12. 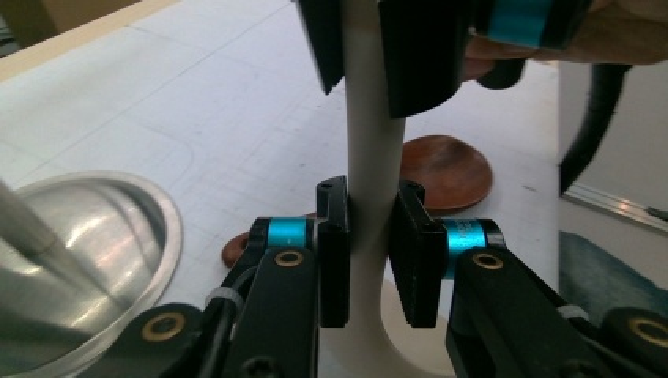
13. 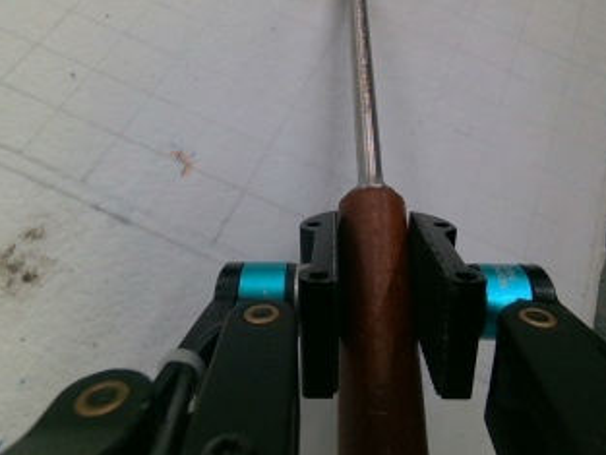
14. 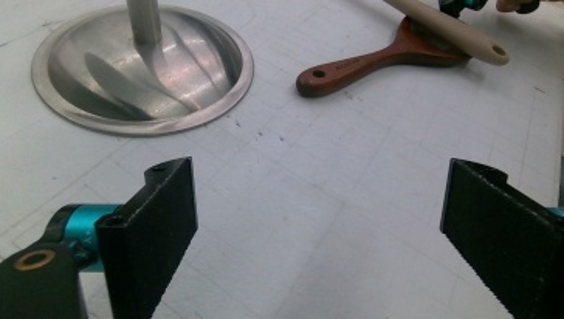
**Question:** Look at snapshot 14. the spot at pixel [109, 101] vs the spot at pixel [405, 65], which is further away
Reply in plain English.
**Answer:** Between the spot at pixel [405, 65] and the spot at pixel [109, 101], the one that lies farther from the camera is the spot at pixel [405, 65].

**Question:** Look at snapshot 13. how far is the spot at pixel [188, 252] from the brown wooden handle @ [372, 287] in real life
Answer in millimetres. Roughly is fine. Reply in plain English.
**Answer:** The direct distance between the brown wooden handle @ [372, 287] and the spot at pixel [188, 252] works out to 68 millimeters.

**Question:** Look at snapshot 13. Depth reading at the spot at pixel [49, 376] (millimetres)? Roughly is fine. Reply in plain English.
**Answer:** From the look of it, the spot at pixel [49, 376] is 118 millimeters from the camera.

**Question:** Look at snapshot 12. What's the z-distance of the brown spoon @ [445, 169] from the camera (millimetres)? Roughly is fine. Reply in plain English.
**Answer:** The range from the camera to the brown spoon @ [445, 169] is 270 millimeters.

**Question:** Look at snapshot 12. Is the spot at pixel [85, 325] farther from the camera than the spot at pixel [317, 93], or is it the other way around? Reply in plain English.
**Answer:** Measured from the camera, the farther of the spot at pixel [85, 325] and the spot at pixel [317, 93] is the spot at pixel [317, 93].

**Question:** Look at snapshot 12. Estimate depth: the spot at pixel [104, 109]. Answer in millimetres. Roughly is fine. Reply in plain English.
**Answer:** Measured from the camera, the spot at pixel [104, 109] is 308 millimeters away.

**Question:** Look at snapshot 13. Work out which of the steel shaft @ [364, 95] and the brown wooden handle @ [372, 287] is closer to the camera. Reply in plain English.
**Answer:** In the comparison between the steel shaft @ [364, 95] and the brown wooden handle @ [372, 287], the closer to the camera is the brown wooden handle.

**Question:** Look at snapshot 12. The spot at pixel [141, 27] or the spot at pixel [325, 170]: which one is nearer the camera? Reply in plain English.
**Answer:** Between the spot at pixel [325, 170] and the spot at pixel [141, 27], the nearer to the camera turns out to be the spot at pixel [325, 170].

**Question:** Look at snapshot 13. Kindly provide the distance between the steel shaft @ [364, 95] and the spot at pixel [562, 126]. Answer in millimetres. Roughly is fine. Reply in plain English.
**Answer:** A string stretched from the steel shaft @ [364, 95] to the spot at pixel [562, 126] would measure 93 millimeters.

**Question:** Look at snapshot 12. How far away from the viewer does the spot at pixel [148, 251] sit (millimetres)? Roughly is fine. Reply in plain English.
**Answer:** Relative to the camera, the spot at pixel [148, 251] sits at a depth of 217 millimeters.

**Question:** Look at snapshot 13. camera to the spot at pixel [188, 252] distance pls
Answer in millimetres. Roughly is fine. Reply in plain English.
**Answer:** The camera is separated from the spot at pixel [188, 252] by 133 millimeters.

